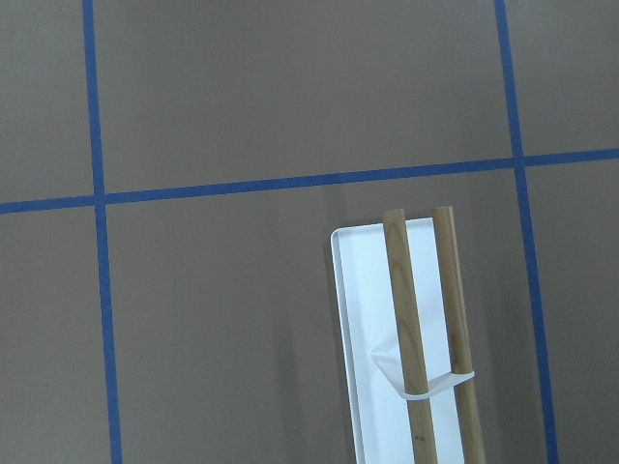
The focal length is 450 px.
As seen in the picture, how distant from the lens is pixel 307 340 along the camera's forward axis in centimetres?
42.2

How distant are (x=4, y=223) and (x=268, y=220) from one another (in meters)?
0.252

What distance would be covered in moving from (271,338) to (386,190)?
6.99 inches

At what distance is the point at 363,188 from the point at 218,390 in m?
0.233

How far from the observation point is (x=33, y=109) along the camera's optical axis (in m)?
0.434

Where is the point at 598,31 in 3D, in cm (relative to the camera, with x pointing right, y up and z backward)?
(28.3, 20.0, -43.8)

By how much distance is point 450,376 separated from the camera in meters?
0.315

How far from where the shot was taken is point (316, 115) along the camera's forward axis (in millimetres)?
434

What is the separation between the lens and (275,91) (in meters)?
0.435

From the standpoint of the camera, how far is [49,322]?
1.385ft

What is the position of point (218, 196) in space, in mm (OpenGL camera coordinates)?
(-88, 36, -429)

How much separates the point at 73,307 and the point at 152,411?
12.2 centimetres

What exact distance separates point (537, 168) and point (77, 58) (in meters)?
0.457

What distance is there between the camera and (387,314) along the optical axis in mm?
422

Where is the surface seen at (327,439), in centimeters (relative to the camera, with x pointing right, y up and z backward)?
(1.6, -19.0, -41.6)

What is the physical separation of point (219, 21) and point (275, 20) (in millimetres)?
55

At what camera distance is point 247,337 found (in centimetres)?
42.2

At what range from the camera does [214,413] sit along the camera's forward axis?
41.8cm
